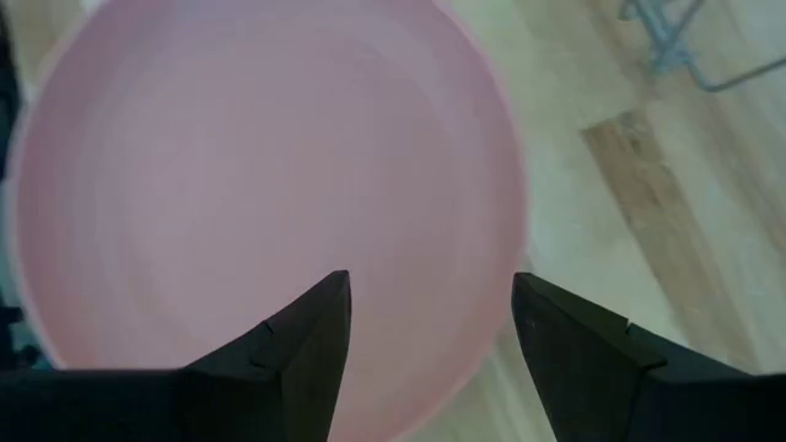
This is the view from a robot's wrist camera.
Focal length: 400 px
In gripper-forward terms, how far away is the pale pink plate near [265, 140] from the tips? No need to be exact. About 8 centimeters.
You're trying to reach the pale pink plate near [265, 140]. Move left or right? It's left for the pale pink plate near [265, 140].
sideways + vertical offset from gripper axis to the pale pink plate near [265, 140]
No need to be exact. Go 7 centimeters to the left and 3 centimeters up.
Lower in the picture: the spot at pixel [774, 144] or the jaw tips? The jaw tips are lower in the picture.
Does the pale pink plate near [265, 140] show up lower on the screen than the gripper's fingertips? No.
